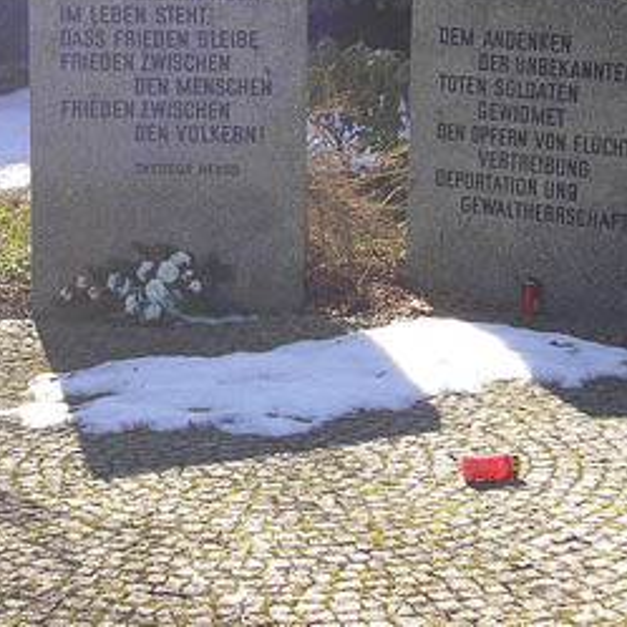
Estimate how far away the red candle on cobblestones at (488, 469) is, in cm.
462.1
